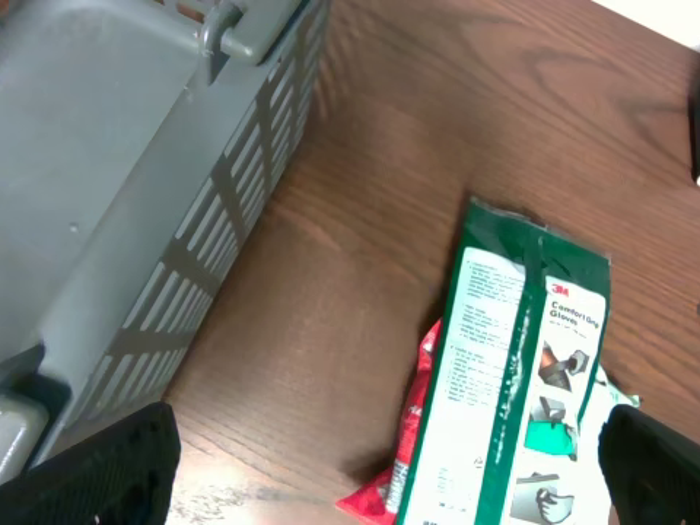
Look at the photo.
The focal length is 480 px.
<question>Work out how far the gripper fingertips are from the green package at (516, 363). No need to be exact.</question>
<answer>Around 279 millimeters</answer>
